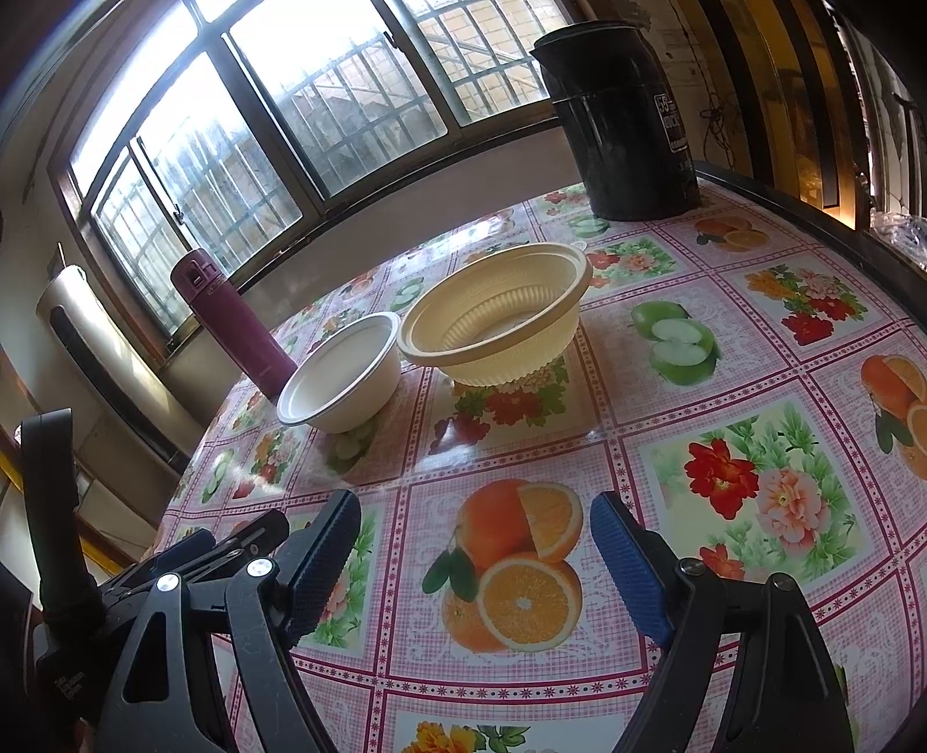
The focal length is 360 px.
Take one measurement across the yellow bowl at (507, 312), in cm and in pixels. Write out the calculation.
Actual size ≈ 12.2 cm
Edge pixels: (412, 362), (591, 272)
Apparent size = √((591 - 412)² + (362 - 272)²) = 200 px
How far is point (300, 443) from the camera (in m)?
0.31
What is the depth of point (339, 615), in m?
0.16
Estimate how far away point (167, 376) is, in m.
1.49
